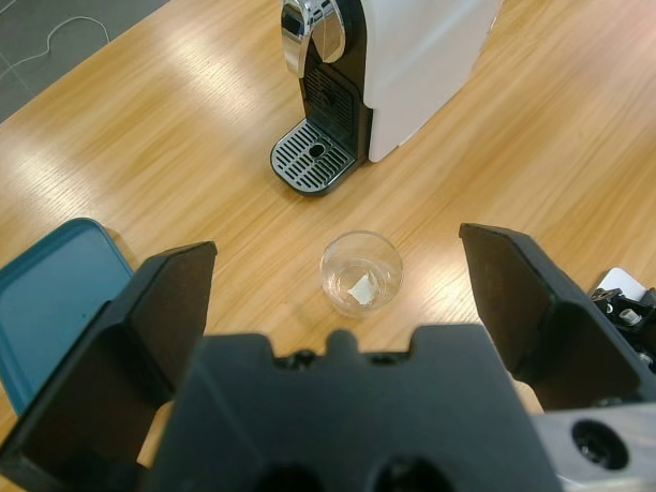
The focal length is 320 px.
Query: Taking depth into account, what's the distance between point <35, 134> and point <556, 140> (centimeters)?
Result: 67.5 cm
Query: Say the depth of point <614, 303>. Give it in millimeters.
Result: 299 mm
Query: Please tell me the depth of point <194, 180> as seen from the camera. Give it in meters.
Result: 0.401 m
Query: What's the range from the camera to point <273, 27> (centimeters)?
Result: 47.6 cm
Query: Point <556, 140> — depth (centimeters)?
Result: 39.4 cm
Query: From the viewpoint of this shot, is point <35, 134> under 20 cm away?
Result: no
